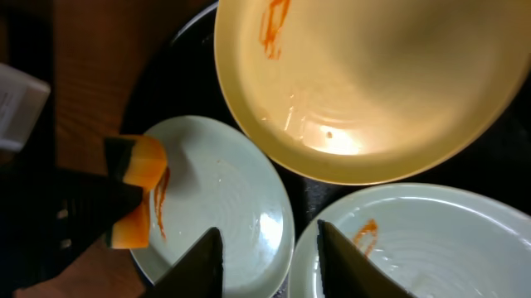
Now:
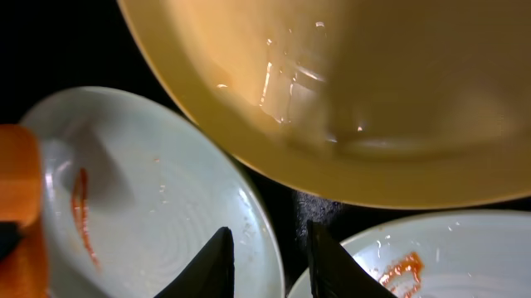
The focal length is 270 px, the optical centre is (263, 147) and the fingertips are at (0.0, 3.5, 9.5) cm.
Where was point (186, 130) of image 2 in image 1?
[241, 142]
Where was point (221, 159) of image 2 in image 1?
[262, 160]
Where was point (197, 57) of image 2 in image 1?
[252, 101]
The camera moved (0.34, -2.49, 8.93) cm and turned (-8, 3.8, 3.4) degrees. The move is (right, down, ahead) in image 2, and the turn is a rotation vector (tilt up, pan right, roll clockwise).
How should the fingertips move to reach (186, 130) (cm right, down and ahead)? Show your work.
In image 1: (241, 142)
Lens distortion: small
Without the rotation = (241, 142) rotated by (8, -3.8, -3.4) degrees = (221, 106)
Shift in x = 221 - 186 = 35 px
Pixels from centre = 221 - 263 = -42 px
Depth = (focal length × move right - pixels from centre × move ahead) / shift = (270 × 0.34 - (-42) × 8.93) / 35 = (91.8 - (-375.06)) / 35 = 466.86 / 35 = 13.3 cm
Right of the camera = (x - centre x) × depth / focal length = (186 - 263) × 13.3 / 270 = -3.8 cm
Down from the camera = (y - centre y) × depth / focal length = (130 - 147) × 13.3 / 270 = -0.8 cm
Offset = (right, down, depth) - fingertips = (-3.8, -0.8, 13.3) - (0.0, 3.5, 9.5) = (-3.8, -4.3, 3.8) cm
Between the fingers? no
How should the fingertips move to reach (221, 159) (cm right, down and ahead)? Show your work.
In image 1: (262, 160)
Lens distortion: small
Without the rotation = (262, 160) rotated by (8, -3.8, -3.4) degrees = (244, 123)
Shift in y = 123 - 159 = -36 px
Pixels from centre = 123 - 147 = -24 px
Depth = (focal length × move down - pixels from centre × move ahead) / shift = (270 × (-2.49) - (-24) × 8.93) / (-36) = (-672.3 - (-214.32)) / (-36) = -457.98 / (-36) = 12.7 cm
Right of the camera = (x - centre x) × depth / focal length = (221 - 263) × 12.7 / 270 = -2.0 cm
Down from the camera = (y - centre y) × depth / focal length = (159 - 147) × 12.7 / 270 = 0.6 cm
Offset = (right, down, depth) - fingertips = (-2.0, 0.6, 12.7) - (0.0, 3.5, 9.5) = (-2.0, -2.9, 3.2) cm
Between the fingers? no
